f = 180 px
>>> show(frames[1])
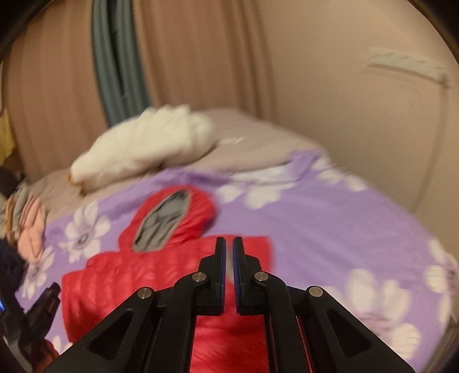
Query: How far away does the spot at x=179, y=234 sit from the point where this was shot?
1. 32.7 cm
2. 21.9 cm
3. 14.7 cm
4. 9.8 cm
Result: 1
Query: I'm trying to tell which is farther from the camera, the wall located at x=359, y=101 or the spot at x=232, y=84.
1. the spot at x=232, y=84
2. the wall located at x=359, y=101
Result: 1
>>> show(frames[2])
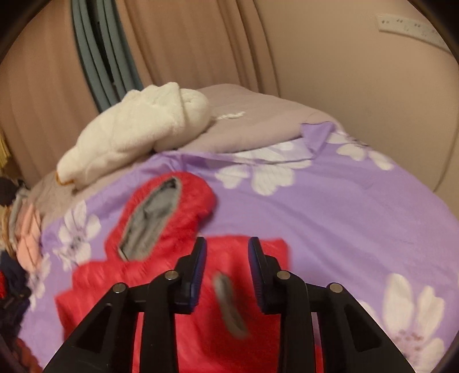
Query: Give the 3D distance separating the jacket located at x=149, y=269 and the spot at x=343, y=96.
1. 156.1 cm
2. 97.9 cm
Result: 2
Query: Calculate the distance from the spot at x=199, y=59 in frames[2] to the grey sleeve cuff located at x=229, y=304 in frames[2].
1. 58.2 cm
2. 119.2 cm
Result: 2
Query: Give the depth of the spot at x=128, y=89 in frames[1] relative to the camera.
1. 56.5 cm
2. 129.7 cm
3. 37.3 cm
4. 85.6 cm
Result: 4
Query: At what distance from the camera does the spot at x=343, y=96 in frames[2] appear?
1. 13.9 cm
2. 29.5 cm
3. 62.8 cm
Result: 3
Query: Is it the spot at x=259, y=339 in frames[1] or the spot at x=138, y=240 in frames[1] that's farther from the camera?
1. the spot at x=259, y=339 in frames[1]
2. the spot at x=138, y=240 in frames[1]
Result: 2
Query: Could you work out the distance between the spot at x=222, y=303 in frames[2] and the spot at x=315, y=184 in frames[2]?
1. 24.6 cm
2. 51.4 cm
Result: 1
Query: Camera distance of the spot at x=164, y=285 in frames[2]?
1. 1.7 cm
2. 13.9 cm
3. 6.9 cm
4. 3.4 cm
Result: 3
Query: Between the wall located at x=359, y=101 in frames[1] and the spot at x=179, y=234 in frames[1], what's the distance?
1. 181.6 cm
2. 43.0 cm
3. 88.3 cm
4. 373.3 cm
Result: 3
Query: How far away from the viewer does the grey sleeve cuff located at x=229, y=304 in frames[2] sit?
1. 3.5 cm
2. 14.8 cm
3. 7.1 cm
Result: 2
